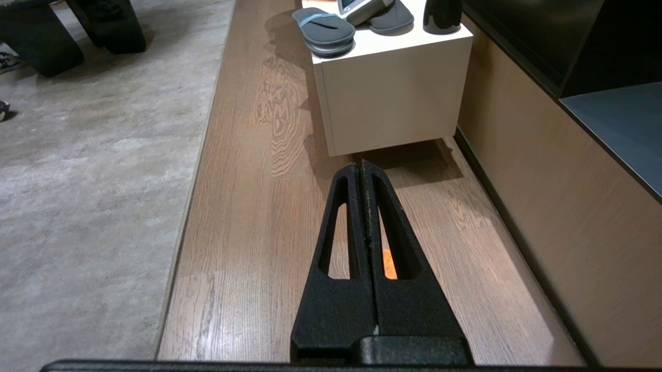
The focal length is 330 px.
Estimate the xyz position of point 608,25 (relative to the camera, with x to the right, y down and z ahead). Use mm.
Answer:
(484, -265, 557)

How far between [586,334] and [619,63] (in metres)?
0.532

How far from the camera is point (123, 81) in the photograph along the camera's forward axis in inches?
67.55

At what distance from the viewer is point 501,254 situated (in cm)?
81.9

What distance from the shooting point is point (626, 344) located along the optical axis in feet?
1.809

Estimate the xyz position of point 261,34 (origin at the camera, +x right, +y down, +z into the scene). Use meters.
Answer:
(-0.379, -0.844, 1.926)

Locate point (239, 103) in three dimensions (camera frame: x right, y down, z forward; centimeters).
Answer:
(-38.3, -33.6, 145.1)

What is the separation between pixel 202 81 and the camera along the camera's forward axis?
162.2cm

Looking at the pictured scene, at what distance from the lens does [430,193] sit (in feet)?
3.222

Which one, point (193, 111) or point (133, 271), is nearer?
point (133, 271)

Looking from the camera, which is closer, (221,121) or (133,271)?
(133,271)

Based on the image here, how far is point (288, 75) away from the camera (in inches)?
62.05

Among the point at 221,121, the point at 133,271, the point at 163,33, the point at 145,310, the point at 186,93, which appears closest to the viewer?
the point at 145,310

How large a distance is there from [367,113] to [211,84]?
100.3 cm

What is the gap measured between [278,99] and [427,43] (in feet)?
2.583

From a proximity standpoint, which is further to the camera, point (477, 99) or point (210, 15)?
point (210, 15)

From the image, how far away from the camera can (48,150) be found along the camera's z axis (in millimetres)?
1372

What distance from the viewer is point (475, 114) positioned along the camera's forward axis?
0.963 meters

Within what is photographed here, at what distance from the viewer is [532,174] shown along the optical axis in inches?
29.44

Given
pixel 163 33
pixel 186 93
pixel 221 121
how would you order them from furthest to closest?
pixel 163 33 > pixel 186 93 > pixel 221 121

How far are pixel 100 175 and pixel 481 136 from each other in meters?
1.316

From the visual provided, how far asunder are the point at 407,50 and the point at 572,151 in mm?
416

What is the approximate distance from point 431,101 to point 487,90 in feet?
0.495
